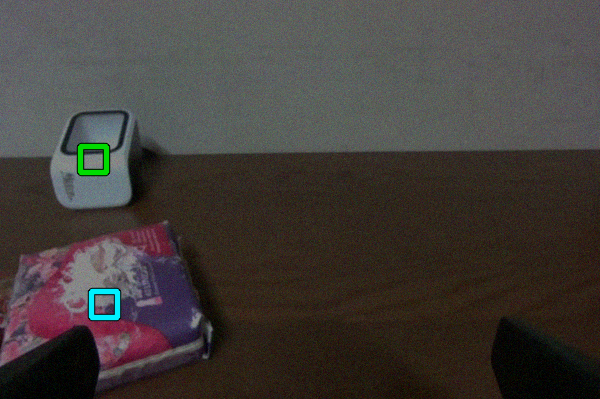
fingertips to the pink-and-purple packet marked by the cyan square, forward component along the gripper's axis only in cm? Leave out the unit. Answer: 13.2
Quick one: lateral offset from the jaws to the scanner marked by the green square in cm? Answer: left 22.5
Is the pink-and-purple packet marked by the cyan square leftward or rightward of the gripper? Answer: left
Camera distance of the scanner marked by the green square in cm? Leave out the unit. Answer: 44.8
